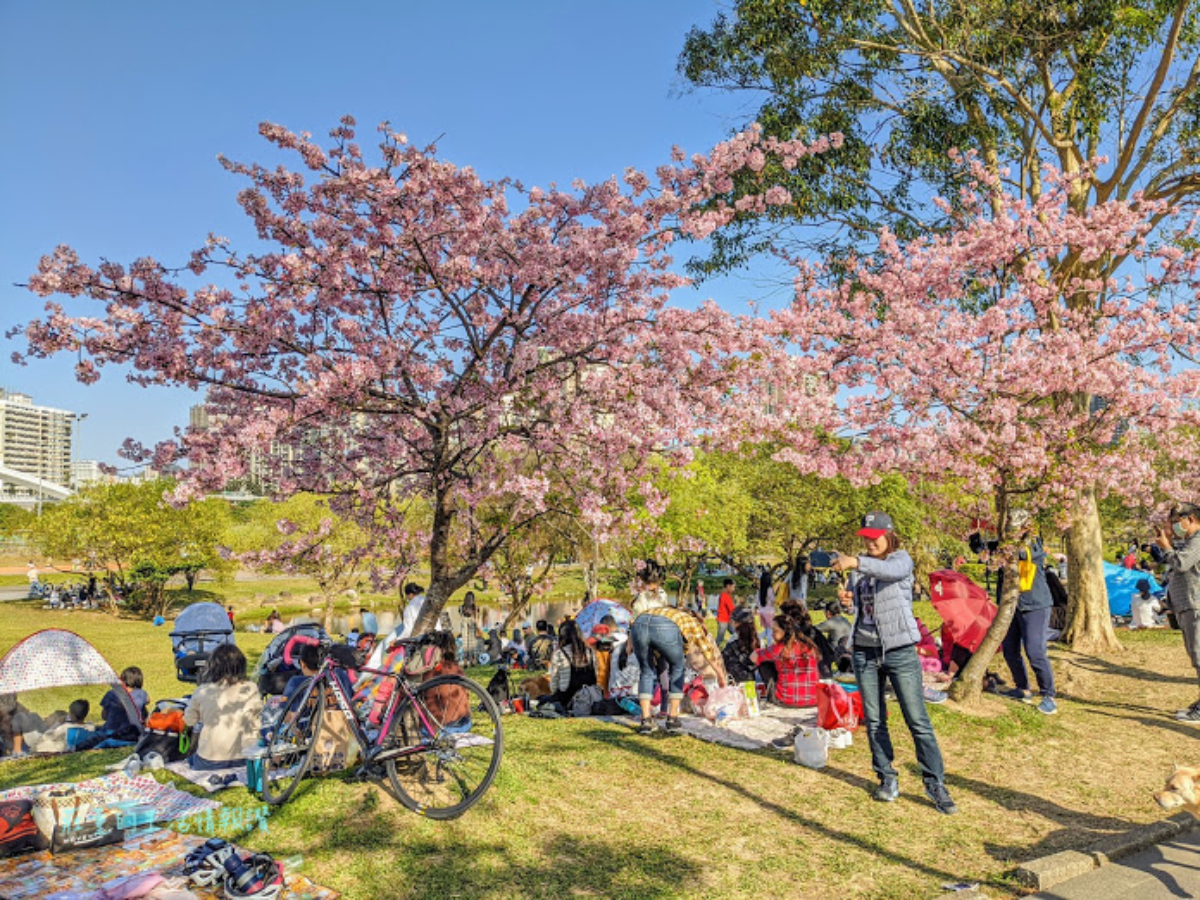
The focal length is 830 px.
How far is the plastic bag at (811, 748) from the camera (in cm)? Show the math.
Endpoints: (813, 727), (813, 769)
Physical size ≈ 36.5 cm
Size in pixels = 769 - 727 = 42 px
Depth = focal length × physical size / size in pixels = 830 × 36.5 / 42 = 721.3 cm
